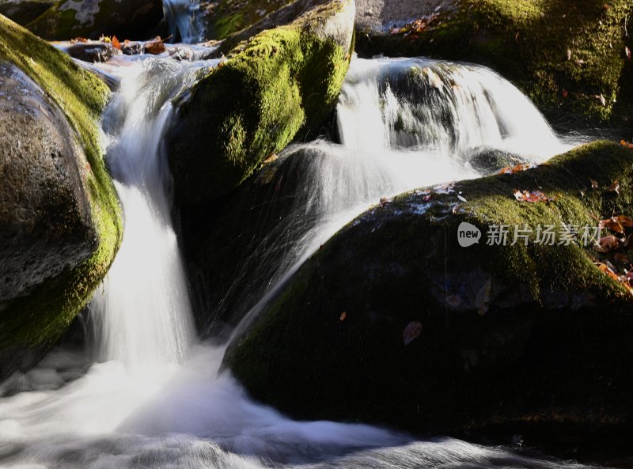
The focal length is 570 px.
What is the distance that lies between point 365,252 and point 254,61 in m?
2.40

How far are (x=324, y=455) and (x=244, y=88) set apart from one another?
10.6 feet

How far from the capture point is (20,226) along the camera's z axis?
3.02m

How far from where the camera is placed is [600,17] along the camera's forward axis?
8.33m

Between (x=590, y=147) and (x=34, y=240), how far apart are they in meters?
3.82

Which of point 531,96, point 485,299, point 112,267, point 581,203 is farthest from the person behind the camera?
point 531,96

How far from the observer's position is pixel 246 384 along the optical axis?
3.78 m

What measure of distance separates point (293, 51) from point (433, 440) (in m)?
3.93

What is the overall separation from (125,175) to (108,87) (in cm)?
144

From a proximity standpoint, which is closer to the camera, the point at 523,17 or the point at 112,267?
the point at 112,267

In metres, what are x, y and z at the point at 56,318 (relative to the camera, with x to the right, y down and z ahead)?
(-1.86, 0.60, 4.04)

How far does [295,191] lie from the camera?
546 cm

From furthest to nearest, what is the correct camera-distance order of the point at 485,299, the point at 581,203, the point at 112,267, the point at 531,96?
the point at 531,96 → the point at 112,267 → the point at 581,203 → the point at 485,299

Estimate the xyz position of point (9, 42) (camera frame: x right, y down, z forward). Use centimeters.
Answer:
(-237, -148, 436)

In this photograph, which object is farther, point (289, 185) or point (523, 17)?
point (523, 17)

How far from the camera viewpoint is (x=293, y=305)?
3777mm

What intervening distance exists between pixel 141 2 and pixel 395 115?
8.07 metres

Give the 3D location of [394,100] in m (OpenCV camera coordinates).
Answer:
(0.98, -1.68, 7.10)

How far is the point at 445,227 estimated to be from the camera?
3.43 meters

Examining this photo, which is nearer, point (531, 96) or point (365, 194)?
point (365, 194)

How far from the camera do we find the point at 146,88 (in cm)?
609

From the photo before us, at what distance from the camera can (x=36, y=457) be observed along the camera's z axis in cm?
330

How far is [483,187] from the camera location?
379 cm
